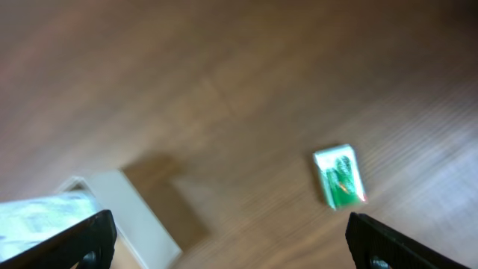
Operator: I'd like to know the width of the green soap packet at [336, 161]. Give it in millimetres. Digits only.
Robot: 60
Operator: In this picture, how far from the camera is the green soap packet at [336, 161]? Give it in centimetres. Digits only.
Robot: 38.9
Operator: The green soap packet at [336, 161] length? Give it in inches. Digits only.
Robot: 3.6
